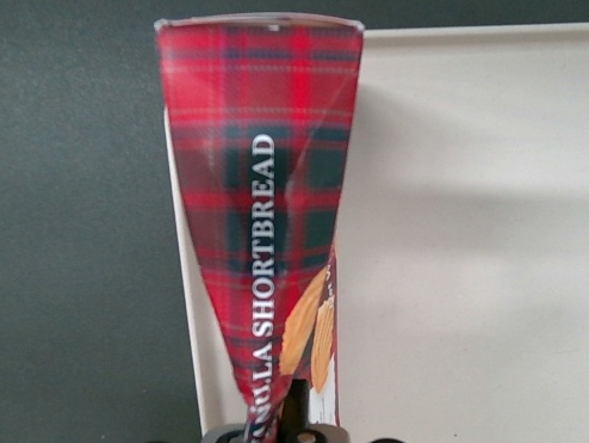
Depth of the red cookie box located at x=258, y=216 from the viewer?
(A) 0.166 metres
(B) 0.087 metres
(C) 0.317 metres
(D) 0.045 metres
(B)
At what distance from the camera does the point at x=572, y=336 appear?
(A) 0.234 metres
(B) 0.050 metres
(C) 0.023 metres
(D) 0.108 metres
(A)
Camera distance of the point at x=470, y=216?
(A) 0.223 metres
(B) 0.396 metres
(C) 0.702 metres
(A)
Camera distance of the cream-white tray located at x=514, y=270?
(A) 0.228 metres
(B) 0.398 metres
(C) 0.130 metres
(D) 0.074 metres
(A)
